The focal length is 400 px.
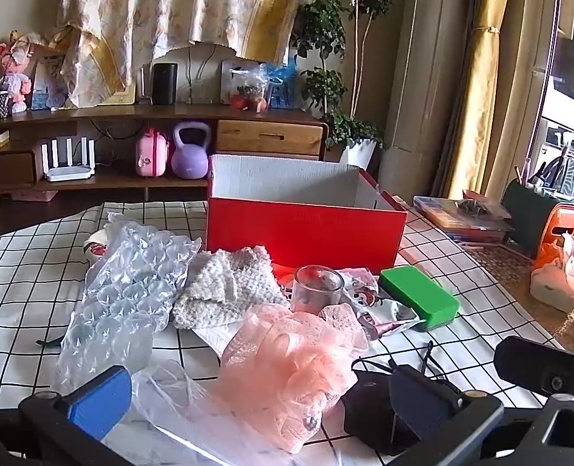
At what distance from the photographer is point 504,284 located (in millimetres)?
643

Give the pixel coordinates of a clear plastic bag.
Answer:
(184,410)

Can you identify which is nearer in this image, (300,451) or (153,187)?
(300,451)

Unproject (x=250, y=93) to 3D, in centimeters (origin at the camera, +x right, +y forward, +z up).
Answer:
(-16.4, 181.2, 65.7)

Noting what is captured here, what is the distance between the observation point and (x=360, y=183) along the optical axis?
28.60 inches

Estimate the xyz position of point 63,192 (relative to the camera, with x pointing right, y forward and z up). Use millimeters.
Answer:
(-1176, 1908, 242)

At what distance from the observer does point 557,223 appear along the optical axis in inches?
28.05

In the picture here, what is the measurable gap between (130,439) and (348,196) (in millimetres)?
580

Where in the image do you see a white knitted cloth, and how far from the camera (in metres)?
[228,279], 0.465 metres

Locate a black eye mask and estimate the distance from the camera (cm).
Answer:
(378, 414), 31.2 cm

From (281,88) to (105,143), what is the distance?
951mm

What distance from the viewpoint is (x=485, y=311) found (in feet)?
1.776

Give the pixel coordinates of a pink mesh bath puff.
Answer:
[292,372]

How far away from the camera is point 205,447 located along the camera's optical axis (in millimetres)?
291

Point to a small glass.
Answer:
(316, 288)

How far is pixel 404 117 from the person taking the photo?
1.951 metres

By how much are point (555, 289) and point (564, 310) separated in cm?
4.5

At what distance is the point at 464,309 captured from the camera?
542 millimetres

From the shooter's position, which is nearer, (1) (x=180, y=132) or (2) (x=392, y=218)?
(2) (x=392, y=218)

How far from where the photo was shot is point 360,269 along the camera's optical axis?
21.77 inches

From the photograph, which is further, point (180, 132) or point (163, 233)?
point (180, 132)

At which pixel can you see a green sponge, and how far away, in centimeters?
[420, 288], 52.1 centimeters

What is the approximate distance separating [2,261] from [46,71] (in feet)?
5.298
